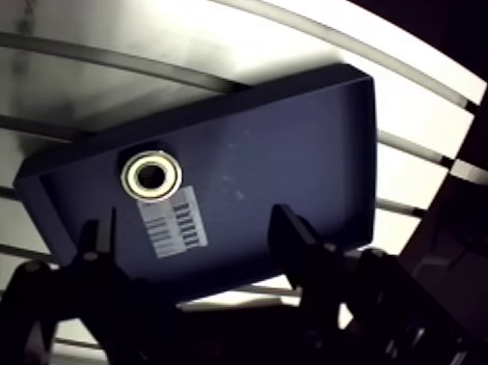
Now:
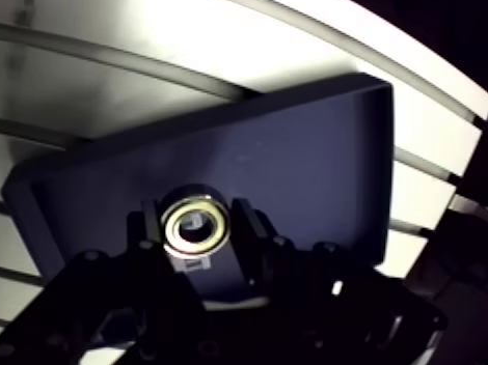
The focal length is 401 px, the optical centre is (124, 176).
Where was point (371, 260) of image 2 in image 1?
[361, 240]
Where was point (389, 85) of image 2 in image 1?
[371, 78]
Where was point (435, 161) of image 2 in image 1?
[426, 145]
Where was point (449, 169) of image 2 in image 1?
[441, 153]
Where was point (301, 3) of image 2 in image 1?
[286, 1]
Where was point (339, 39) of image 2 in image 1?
[324, 32]
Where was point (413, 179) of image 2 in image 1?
[405, 163]
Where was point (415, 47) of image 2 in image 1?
[404, 37]
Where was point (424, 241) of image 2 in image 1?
[417, 220]
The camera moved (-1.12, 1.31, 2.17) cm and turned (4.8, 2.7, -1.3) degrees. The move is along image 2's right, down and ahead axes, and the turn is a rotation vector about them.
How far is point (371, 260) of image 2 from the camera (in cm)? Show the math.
In image 1: (361, 240)
Lens distortion: too large to triangulate
Estimated depth: about 22.7 cm
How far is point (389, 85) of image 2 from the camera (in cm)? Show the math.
In image 1: (371, 78)
Lens distortion: too large to triangulate
Estimated depth: about 17.0 cm
